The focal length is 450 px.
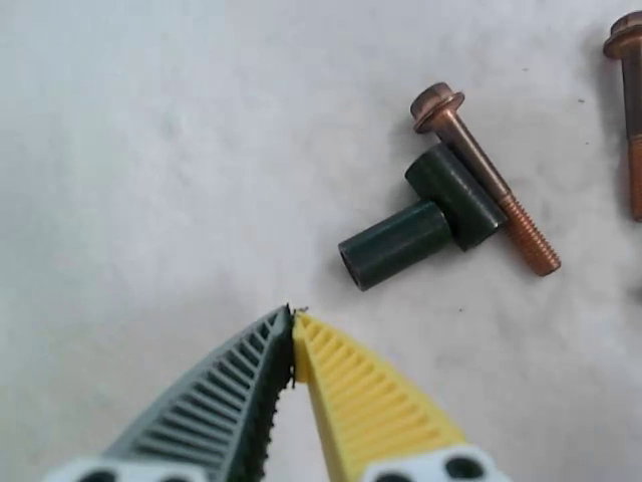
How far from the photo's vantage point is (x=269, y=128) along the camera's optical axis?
192 mm

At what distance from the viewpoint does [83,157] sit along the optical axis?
0.19 m

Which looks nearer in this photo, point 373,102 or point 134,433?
point 134,433

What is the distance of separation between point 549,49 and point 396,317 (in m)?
0.13

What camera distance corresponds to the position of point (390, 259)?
0.524 feet

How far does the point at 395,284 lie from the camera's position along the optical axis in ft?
0.56

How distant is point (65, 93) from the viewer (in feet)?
0.66

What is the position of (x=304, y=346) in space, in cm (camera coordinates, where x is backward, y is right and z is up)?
(-11.9, -0.5, -2.7)

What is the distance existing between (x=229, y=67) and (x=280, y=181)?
0.190 ft

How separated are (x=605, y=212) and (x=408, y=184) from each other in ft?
0.24

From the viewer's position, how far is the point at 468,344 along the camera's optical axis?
0.16 m

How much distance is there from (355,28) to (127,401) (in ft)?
0.59

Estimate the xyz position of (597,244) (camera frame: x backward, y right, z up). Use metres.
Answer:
(-0.170, 0.103, 0.000)

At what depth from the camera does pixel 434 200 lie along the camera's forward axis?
167 millimetres

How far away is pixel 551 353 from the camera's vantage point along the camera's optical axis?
162mm

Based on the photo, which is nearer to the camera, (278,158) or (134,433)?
(134,433)

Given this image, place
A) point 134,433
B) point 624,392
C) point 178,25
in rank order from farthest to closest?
point 178,25 > point 624,392 > point 134,433

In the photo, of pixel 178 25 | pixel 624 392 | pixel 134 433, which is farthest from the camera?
pixel 178 25

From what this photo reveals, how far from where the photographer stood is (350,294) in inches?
6.72

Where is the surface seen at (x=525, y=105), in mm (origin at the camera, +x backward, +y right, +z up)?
(-183, 81, 55)

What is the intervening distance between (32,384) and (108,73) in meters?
0.13

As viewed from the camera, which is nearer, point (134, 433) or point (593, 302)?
point (134, 433)

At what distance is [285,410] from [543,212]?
0.12m
